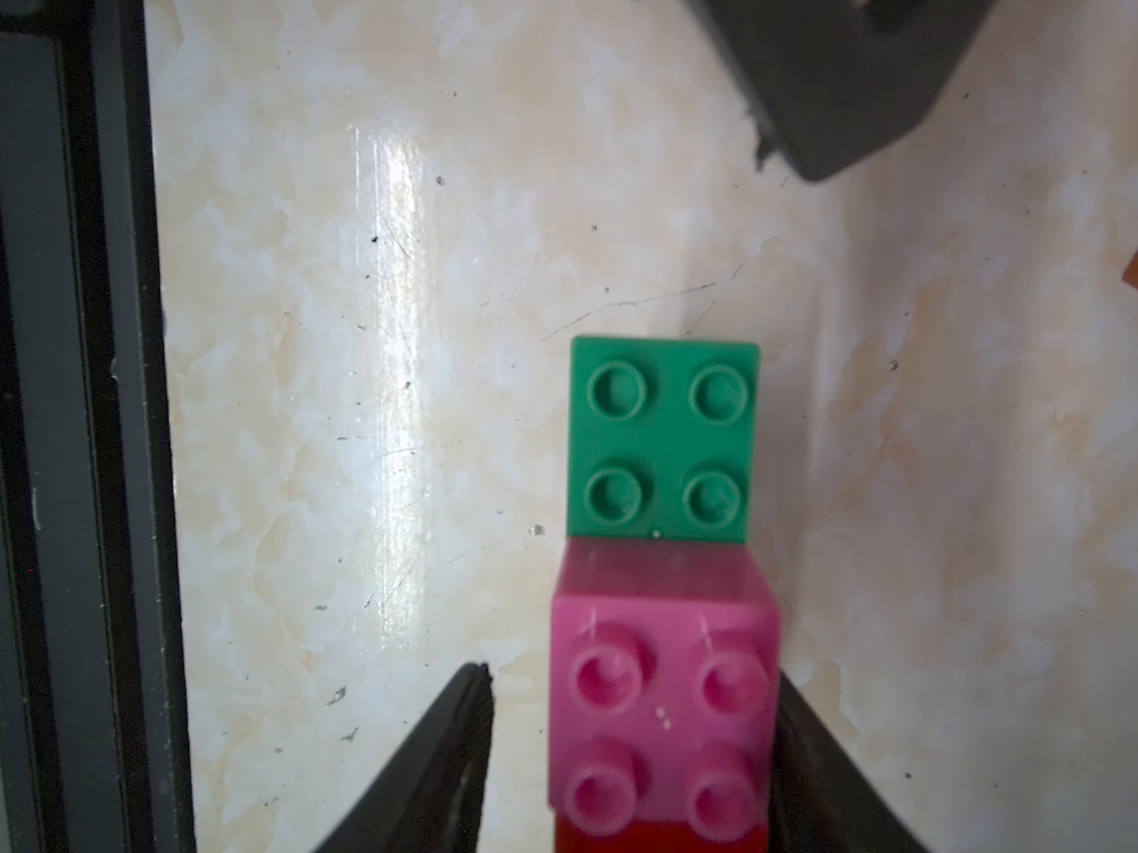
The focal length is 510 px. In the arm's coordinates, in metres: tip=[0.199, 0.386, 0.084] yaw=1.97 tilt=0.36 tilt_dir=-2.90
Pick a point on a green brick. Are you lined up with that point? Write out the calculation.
Green brick: at (661, 398)
Where the gripper would land: (622, 695)
Gap right in the image ~ 0.005 m
Gap up in the image ~ 0.053 m
Image right, in the arm's axes = (cos(yaw), sin(yaw)) = (cos(1.97), sin(1.97)) = (-0.389, 0.921)
Image up, in the arm's axes = (-sin(yaw), cos(yaw)) = (-0.921, -0.389)
Move = gap right * image right + gap up * image up = 0.005 * (-0.389, 0.921) + 0.053 * (-0.921, -0.389) = (-0.051, -0.016) m
Goal = tip + move = (0.199, 0.386) + (-0.051, -0.016) = (0.148, 0.370) m
Length of the move = sqrt((-0.051)**2 + (-0.016)**2) = 0.053 m
Lined up (within 0.02 m)? 0.053 >= 0.02, so no
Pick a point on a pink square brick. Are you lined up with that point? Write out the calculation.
Pink square brick: at (667, 612)
Where the gripper would land: (622, 695)
Gap right in the image ~ 0.005 m
Gap up in the image ~ 0.027 m
Image right, in the arm's axes = (cos(yaw), sin(yaw)) = (cos(1.97), sin(1.97)) = (-0.389, 0.921)
Image up, in the arm's axes = (-sin(yaw), cos(yaw)) = (-0.921, -0.389)
Move = gap right * image right + gap up * image up = 0.005 * (-0.389, 0.921) + 0.027 * (-0.921, -0.389) = (-0.027, -0.006) m
Goal = tip + move = (0.199, 0.386) + (-0.027, -0.006) = (0.172, 0.380) m
Length of the move = sqrt((-0.027)**2 + (-0.006)**2) = 0.028 m
Lined up (within 0.02 m)? 0.028 >= 0.02, so no
